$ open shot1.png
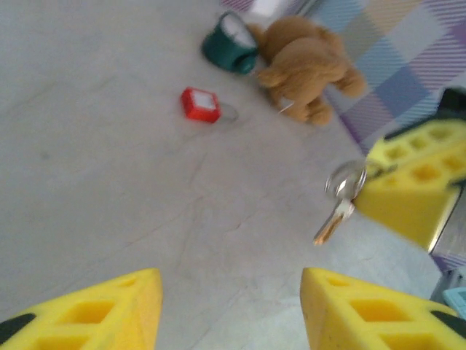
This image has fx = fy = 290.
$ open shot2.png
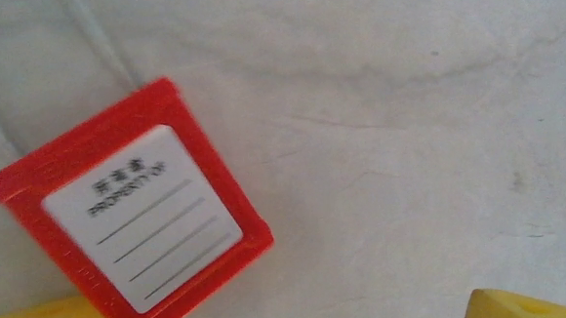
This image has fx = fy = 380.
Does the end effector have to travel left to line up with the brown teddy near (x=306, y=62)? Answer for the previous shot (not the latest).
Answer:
no
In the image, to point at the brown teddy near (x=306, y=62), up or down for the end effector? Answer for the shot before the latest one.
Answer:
up
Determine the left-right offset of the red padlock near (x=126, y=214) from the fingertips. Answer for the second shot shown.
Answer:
left: 1.3 inches
